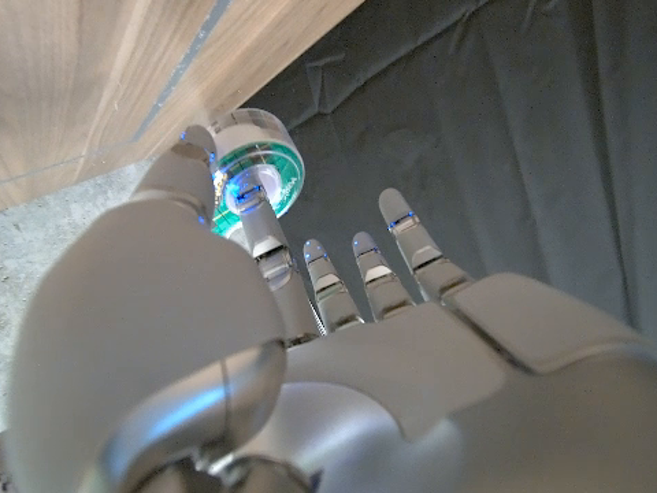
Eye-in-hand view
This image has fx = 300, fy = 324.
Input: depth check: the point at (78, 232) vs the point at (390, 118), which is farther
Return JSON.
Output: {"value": "point at (78, 232)"}
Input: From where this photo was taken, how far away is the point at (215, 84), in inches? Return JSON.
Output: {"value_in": 18.5}
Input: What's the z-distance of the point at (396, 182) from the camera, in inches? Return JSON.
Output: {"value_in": 23.4}
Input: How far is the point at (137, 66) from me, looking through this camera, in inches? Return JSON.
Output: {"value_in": 11.7}
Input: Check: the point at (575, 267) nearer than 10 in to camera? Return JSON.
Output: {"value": false}
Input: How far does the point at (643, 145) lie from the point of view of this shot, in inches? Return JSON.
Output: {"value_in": 14.7}
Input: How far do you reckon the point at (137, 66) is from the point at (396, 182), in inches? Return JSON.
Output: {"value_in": 17.3}
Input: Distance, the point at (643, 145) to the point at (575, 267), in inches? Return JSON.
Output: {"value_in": 6.4}
